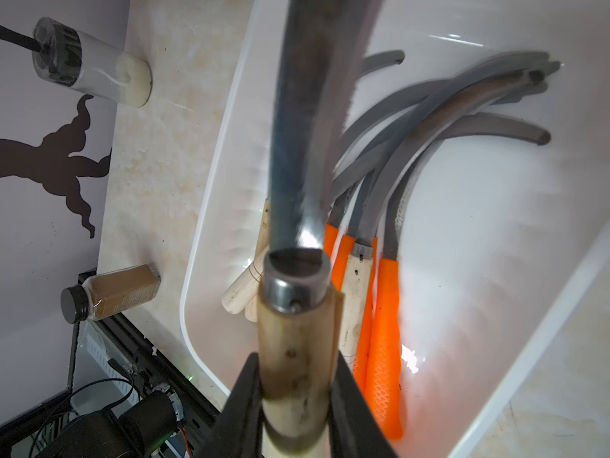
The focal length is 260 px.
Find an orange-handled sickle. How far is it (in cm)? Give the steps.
Position in the image: (385, 363)
Edge pixels: (369, 349), (399, 348)
Apparent size = √((399 − 369)² + (349 − 348)²) = 30 px
True size ≈ 2.5 cm
Depth = focal length × true size / apparent size = 260 × 2.5 / 30 = 21.7 cm
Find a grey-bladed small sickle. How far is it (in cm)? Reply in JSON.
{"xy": [487, 91], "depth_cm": 17.8}
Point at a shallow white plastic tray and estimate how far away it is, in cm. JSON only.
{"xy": [504, 247], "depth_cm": 18.5}
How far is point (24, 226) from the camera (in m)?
0.426
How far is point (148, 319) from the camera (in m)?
0.421
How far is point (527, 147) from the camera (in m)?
0.178
